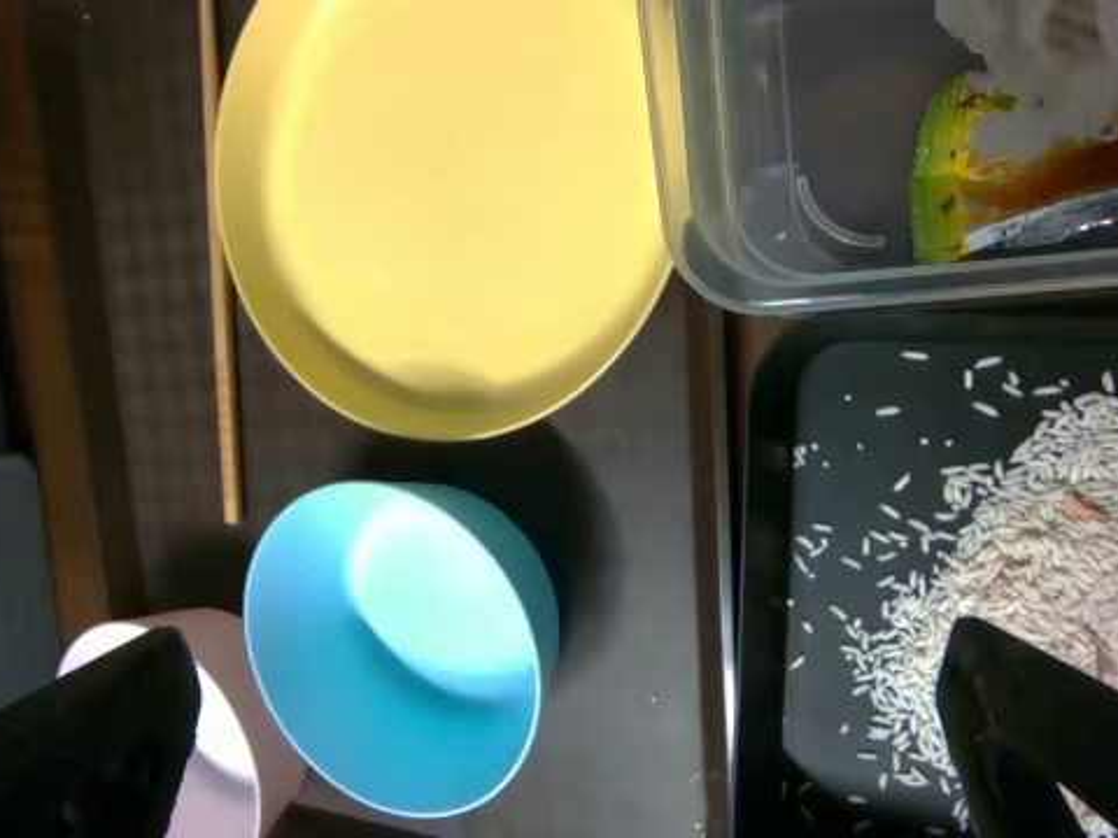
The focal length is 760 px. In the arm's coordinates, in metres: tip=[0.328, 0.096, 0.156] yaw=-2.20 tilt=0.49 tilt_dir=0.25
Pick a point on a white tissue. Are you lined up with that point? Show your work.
White tissue: pixel (1088, 80)
Spot straight below the gripper: (745, 468)
Offset right in the picture ≈ 0.076 m
Offset up in the picture ≈ 0.100 m
Picture right, in the arm's axes = (cos(yaw), sin(yaw)) = (cos(-2.20), sin(-2.20)) = (-0.589, -0.808)
Picture up, in the arm's axes = (-sin(yaw), cos(yaw)) = (0.808, -0.589)
Move = offset right × picture right + offset up × picture up = 0.076 × (-0.589, -0.808) + 0.100 × (0.808, -0.589) = (0.036, -0.120) m
Goal = tip + move = (0.328, 0.096) + (0.036, -0.120) = (0.364, -0.024) m
Distance to move = √(0.036² + (-0.120)²) = 0.125 m
Lined up (within 0.02 m)? 0.125 ≥ 0.02, so no
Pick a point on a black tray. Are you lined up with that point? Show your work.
Black tray: pixel (835, 359)
Spot straight below the gripper: (745, 468)
Offset right in the picture ≈ 0.026 m
Offset up in the picture ≈ 0.036 m
Picture right, in the arm's axes = (cos(yaw), sin(yaw)) = (cos(-2.20), sin(-2.20)) = (-0.589, -0.808)
Picture up, in the arm's axes = (-sin(yaw), cos(yaw)) = (0.808, -0.589)
Move = offset right × picture right + offset up × picture up = 0.026 × (-0.589, -0.808) + 0.036 × (0.808, -0.589) = (0.014, -0.042) m
Goal = tip + move = (0.328, 0.096) + (0.014, -0.042) = (0.342, 0.054) m
Distance to move = √(0.014² + (-0.042)²) = 0.044 m
Lined up (within 0.02 m)? 0.044 ≥ 0.02, so no
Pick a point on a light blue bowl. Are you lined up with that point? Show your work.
Light blue bowl: pixel (401, 613)
Spot straight below the gripper: (745, 468)
Offset right in the picture ≈ -0.135 m
Offset up in the picture ≈ -0.072 m
Picture right, in the arm's axes = (cos(yaw), sin(yaw)) = (cos(-2.20), sin(-2.20)) = (-0.589, -0.808)
Picture up, in the arm's axes = (-sin(yaw), cos(yaw)) = (0.808, -0.589)
Move = offset right × picture right + offset up × picture up = -0.135 × (-0.589, -0.808) + (-0.072) × (0.808, -0.589) = (0.021, 0.151) m
Goal = tip + move = (0.328, 0.096) + (0.021, 0.151) = (0.349, 0.247) m
Distance to move = √(0.021² + 0.151²) = 0.152 m
Lined up (within 0.02 m)? 0.152 ≥ 0.02, so no
